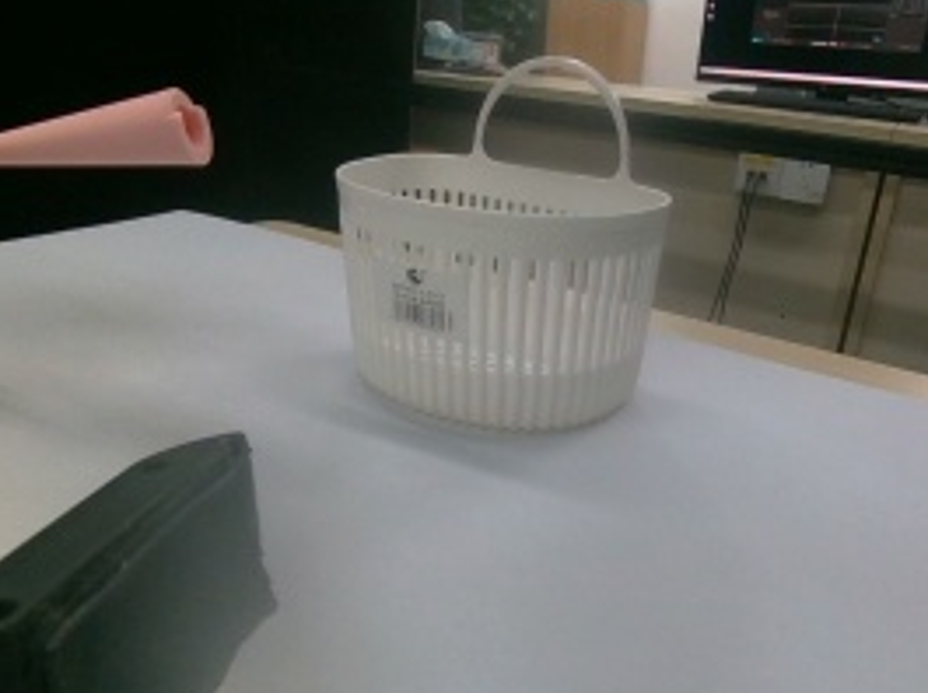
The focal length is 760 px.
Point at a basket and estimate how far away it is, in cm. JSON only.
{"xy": [502, 302], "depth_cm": 31.4}
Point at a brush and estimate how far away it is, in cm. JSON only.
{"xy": [12, 141], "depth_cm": 29.9}
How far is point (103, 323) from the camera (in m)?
0.43
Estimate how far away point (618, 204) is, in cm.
37.9
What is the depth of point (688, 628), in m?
0.24
